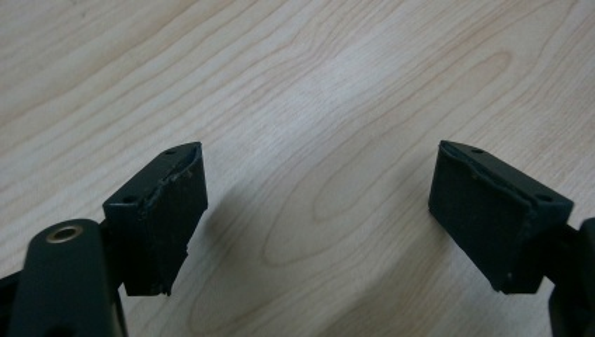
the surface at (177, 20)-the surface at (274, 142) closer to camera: The surface at (274, 142)
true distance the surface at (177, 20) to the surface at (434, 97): 5 inches
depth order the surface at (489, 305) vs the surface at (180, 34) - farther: The surface at (180, 34)
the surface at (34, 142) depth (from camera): 5 inches
